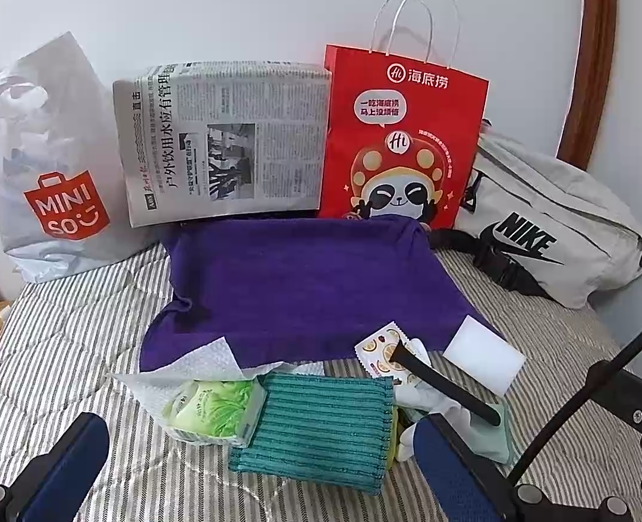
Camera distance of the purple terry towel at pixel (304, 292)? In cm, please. 43.4
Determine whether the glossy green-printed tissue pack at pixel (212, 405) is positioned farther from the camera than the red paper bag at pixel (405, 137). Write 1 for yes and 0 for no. 0
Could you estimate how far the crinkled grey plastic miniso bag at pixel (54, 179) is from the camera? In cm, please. 31.0
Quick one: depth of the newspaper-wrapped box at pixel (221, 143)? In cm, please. 44.0
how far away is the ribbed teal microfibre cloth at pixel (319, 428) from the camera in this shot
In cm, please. 25.2
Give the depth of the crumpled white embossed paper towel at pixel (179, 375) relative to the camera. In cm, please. 26.5
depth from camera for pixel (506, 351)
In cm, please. 33.1
